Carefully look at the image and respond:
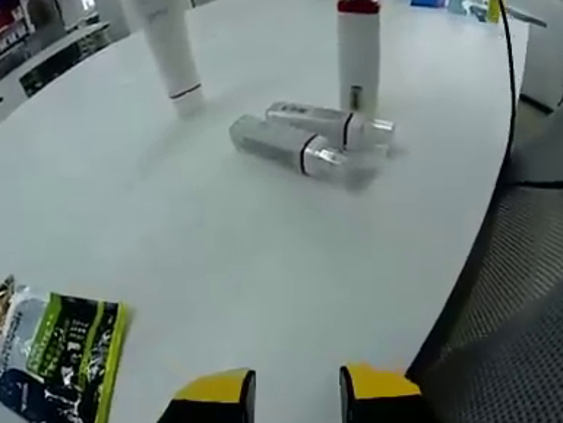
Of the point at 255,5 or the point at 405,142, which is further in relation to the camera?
the point at 255,5

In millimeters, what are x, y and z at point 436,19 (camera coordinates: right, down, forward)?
(391, -503, 612)

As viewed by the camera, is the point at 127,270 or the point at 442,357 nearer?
the point at 442,357

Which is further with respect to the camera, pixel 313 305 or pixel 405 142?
pixel 405 142

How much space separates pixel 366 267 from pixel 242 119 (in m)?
0.18

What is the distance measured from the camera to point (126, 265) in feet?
0.73

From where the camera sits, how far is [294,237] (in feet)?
0.72

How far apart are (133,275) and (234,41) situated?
20.44 inches

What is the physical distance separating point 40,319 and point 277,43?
547 mm

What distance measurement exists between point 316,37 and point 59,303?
0.57 meters

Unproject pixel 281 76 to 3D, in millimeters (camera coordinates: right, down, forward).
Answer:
(-1, -186, 399)

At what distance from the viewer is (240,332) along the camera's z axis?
177mm

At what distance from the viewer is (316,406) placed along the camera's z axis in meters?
0.14

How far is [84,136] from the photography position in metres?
0.39

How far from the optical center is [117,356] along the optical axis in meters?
0.17

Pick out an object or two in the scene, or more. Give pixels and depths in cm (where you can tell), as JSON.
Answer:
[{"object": "red band", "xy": [359, 6]}, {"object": "round white table", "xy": [221, 239], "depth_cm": 22.6}, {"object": "white tube", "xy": [163, 34], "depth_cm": 27.7}, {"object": "green packet", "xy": [54, 349], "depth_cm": 17.4}, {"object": "black cable", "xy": [509, 54]}]

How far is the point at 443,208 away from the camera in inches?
8.58

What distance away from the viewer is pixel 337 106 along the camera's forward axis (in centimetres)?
32.9
